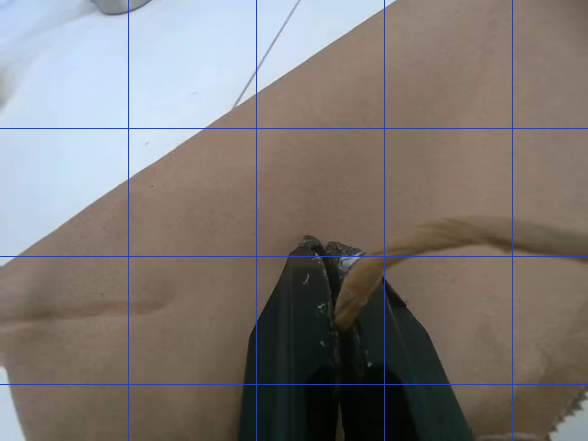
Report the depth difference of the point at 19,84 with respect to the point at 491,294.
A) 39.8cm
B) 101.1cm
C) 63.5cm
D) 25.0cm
D

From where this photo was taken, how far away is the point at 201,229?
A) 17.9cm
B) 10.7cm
B

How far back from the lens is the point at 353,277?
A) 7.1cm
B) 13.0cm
A

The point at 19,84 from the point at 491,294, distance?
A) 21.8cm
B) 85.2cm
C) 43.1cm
C

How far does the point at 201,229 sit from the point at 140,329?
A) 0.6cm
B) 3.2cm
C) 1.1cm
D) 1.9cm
B

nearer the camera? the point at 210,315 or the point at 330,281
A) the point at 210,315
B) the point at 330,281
B

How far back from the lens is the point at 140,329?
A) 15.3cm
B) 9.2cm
B

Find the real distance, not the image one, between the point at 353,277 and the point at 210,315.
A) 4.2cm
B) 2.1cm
A

